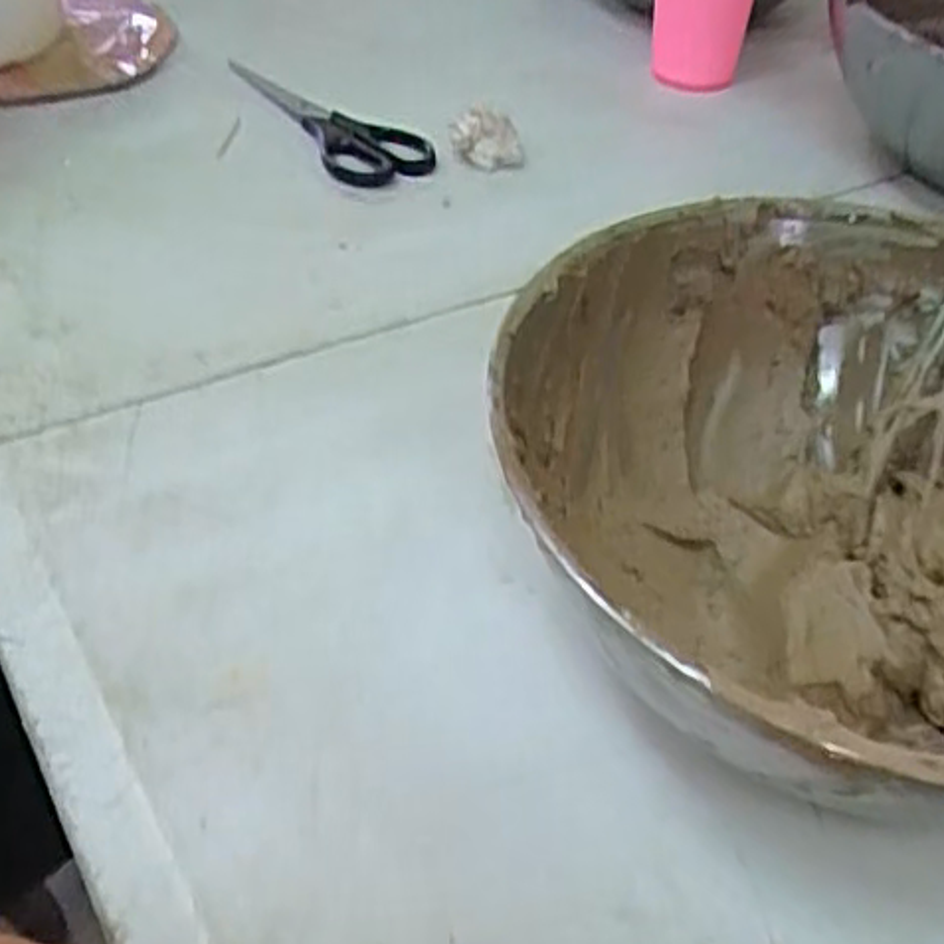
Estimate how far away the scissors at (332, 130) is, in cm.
61.0
